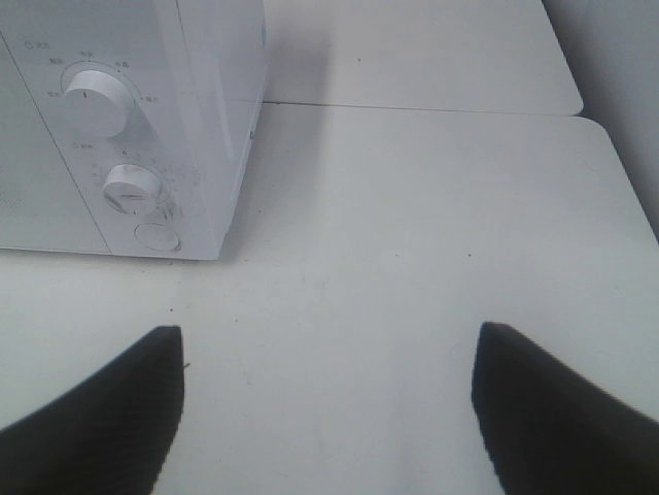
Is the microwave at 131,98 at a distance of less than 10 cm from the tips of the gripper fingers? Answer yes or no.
No
